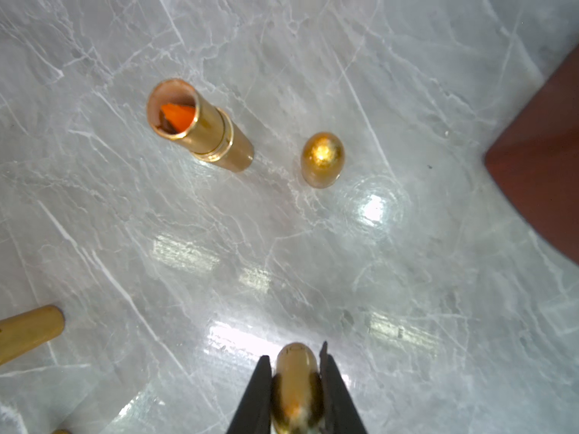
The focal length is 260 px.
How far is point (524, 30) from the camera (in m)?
0.12
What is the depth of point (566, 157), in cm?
8.8
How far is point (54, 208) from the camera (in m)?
0.14
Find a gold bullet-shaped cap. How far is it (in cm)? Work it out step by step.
Location: (323, 152)
Edge pixels: (302, 150), (341, 169)
Span in pixels = sqrt((341 - 302)**2 + (169 - 150)**2) = 43 px
Actual span ~ 1.6 cm
Depth = focal length * actual span / span in pixels = 260 * 1.6 / 43 = 9.7 cm
